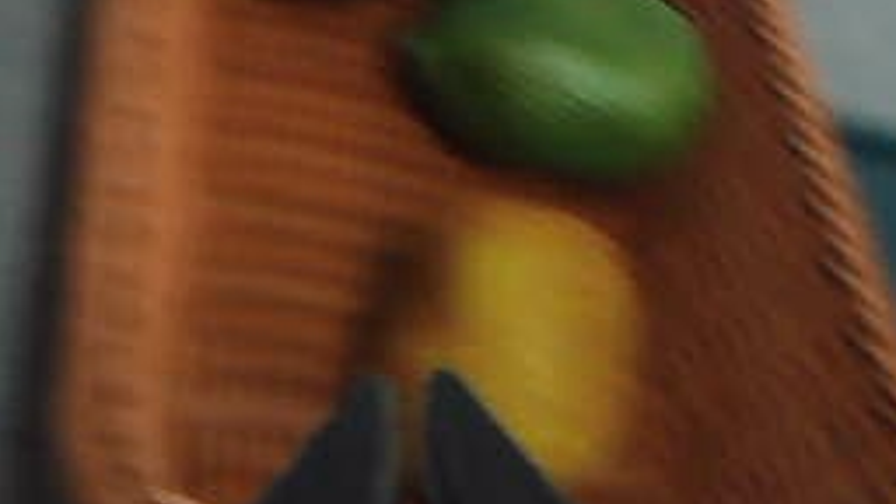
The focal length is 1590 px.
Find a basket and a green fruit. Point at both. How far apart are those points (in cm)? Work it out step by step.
Basket: at (257, 162), depth ≈ 39.3 cm
Green fruit: at (575, 75), depth ≈ 39.8 cm
Difference across the image ≈ 8.2 cm
Depth difference = 39.8 - 39.3 = 0.5 cm
Distance = √(difference across the image² + depth difference²) = √(8.2² + 0.5²) = 8.2 cm
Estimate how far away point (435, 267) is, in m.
0.340
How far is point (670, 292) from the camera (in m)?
0.417
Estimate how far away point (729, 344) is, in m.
0.395
